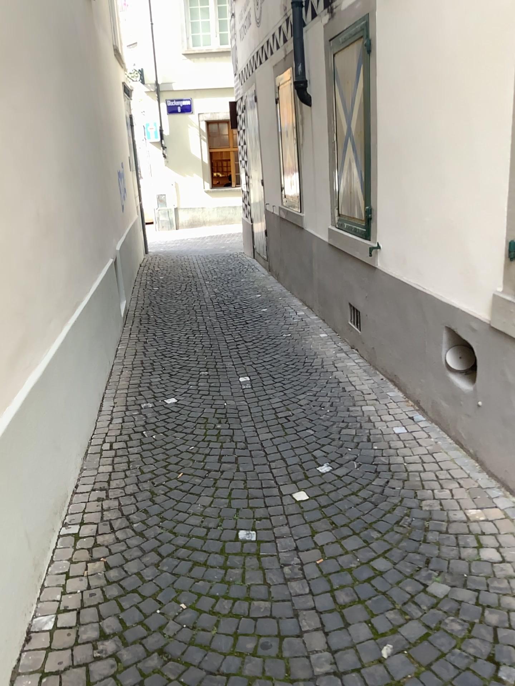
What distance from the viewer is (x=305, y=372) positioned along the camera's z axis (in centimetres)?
453

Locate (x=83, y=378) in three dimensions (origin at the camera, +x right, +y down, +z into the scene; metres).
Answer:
(-1.04, 0.26, 3.43)

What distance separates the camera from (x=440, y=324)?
3275 millimetres

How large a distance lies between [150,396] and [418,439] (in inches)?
75.5

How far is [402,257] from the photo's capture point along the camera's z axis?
3697mm

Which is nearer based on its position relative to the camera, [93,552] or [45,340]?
[93,552]

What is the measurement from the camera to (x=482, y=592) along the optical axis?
2.10 metres

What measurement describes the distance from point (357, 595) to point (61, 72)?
3.57 metres

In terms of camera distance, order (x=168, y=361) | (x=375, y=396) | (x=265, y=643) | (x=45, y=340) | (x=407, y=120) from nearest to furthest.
(x=265, y=643)
(x=45, y=340)
(x=407, y=120)
(x=375, y=396)
(x=168, y=361)

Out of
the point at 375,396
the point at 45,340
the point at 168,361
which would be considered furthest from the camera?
the point at 168,361

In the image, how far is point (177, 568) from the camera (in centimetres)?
235

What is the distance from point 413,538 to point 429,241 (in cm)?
167

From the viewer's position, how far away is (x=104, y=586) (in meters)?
2.23

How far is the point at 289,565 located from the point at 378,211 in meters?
2.61

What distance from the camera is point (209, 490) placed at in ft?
9.64

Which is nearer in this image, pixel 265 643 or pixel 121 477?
pixel 265 643

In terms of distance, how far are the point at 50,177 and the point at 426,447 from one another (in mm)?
2567

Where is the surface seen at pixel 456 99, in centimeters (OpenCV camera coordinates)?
(97, -115, 278)

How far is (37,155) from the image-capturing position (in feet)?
9.36

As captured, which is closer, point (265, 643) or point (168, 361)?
point (265, 643)

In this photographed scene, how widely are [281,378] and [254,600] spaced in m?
2.40

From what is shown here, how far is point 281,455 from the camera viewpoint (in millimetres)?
3285

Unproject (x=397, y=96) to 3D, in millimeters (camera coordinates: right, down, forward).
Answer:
(861, -1465, 3488)
